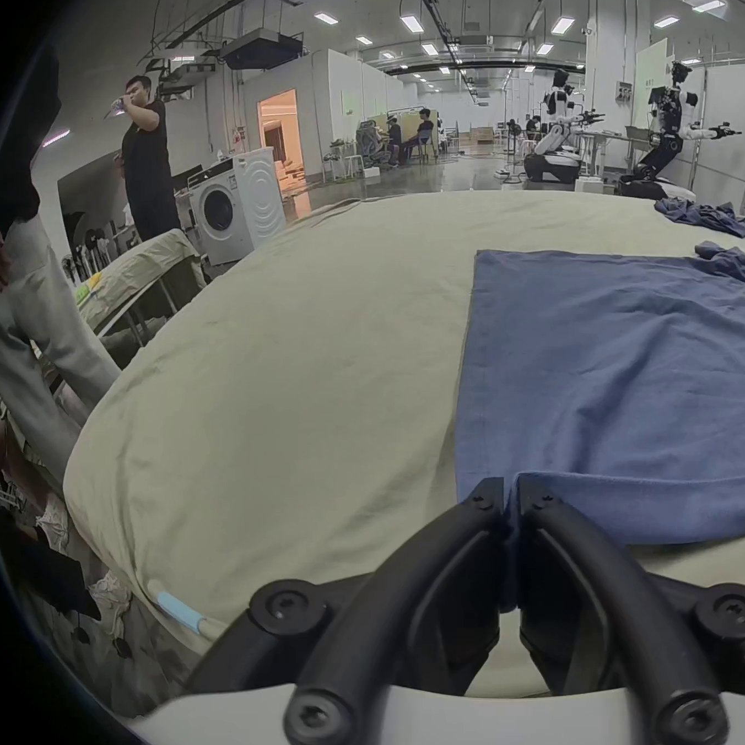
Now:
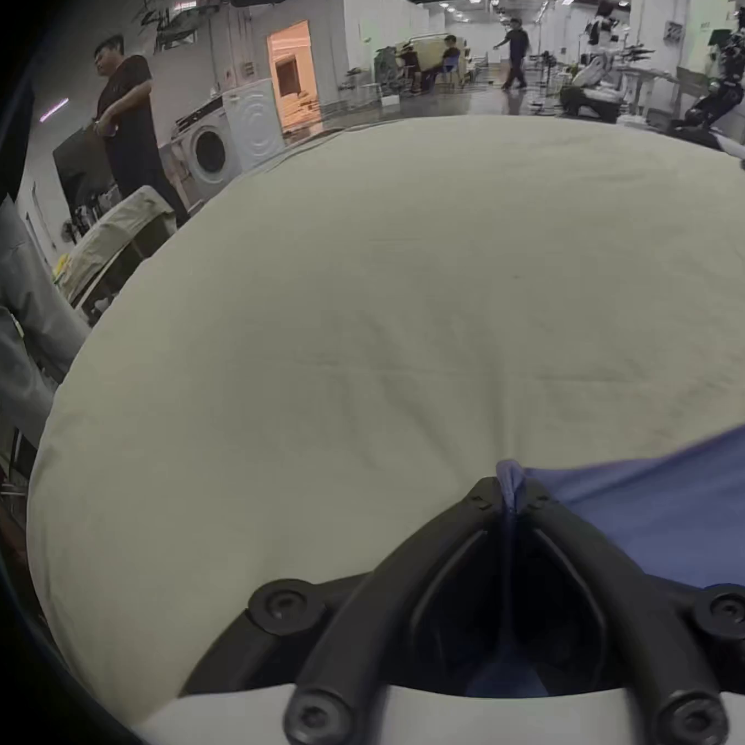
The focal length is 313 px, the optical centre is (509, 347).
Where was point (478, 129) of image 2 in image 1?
[460, 200]
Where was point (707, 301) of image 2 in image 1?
[575, 271]
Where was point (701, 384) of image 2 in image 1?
[563, 292]
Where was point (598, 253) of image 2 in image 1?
[524, 259]
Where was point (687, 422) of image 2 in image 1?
[554, 300]
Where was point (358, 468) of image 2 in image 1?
[433, 315]
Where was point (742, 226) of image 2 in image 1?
[620, 242]
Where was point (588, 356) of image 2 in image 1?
[515, 287]
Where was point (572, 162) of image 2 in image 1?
[519, 221]
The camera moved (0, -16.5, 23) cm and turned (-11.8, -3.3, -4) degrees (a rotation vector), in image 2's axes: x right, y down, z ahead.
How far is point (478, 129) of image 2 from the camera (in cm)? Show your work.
In image 1: (460, 200)
Lens distortion: too large to triangulate
Depth ~ 49.6 cm
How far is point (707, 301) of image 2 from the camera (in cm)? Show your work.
In image 1: (575, 271)
Lens distortion: too large to triangulate
Depth ~ 18.7 cm
